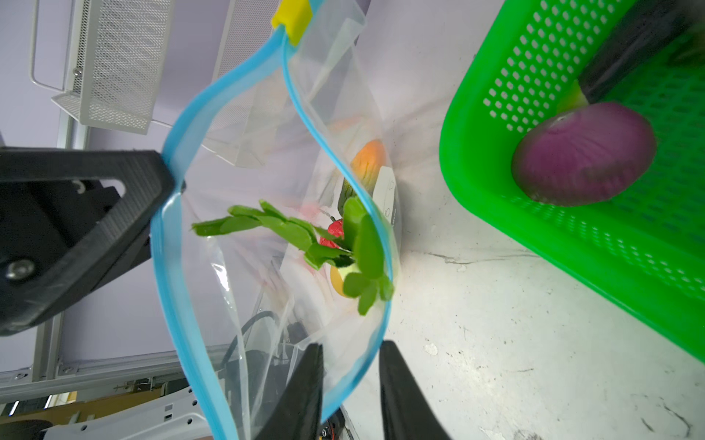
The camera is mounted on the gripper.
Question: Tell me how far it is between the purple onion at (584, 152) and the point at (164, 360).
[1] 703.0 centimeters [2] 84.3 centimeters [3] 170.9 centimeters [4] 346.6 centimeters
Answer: [2]

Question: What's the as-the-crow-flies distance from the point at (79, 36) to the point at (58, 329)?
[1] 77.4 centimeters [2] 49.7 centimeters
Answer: [2]

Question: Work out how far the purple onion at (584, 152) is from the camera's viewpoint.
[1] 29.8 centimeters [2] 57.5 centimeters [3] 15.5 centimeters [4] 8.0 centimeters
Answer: [3]

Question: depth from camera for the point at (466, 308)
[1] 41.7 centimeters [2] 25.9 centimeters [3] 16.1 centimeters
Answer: [2]

